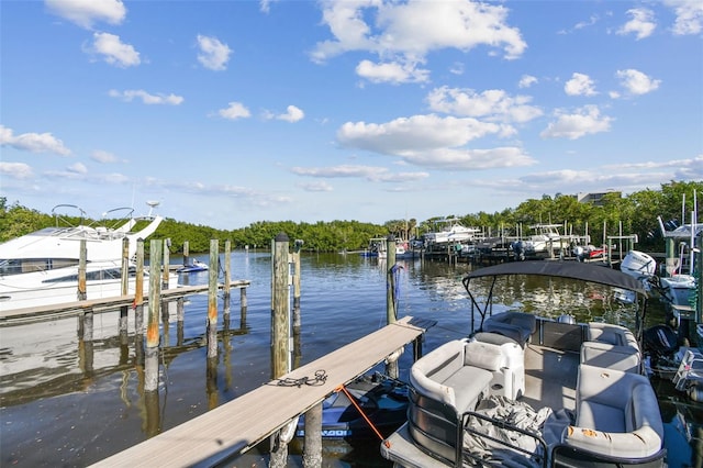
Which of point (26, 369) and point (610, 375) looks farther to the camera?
point (26, 369)

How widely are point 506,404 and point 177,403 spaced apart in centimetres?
791

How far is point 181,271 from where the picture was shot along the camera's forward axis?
4122 cm

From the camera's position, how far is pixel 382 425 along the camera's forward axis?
24.3ft

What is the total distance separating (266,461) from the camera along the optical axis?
267 inches

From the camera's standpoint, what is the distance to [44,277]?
1669 cm

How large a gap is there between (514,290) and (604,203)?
47.1 metres

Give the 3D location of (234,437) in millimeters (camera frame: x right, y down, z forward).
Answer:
(-1496, 2606, 4715)

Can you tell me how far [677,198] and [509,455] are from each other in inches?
1875

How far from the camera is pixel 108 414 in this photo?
346 inches

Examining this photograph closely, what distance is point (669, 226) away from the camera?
82.4 ft

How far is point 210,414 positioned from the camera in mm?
5430

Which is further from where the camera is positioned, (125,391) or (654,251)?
(654,251)

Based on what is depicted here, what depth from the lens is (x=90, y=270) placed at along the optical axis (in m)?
18.2

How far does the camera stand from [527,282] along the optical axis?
105 ft

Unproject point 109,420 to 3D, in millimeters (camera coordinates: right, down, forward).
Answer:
(-5596, 4302, 8516)

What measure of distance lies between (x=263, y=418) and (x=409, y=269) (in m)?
41.7

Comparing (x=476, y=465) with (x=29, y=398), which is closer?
(x=476, y=465)

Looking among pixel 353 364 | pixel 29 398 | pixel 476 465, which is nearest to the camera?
pixel 476 465

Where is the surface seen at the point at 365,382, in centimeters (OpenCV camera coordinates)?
(32, 347, 860)

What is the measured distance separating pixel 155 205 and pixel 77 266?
5.72 metres

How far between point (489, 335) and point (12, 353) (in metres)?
16.6

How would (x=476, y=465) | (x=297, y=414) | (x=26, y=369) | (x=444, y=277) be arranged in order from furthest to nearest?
1. (x=444, y=277)
2. (x=26, y=369)
3. (x=297, y=414)
4. (x=476, y=465)
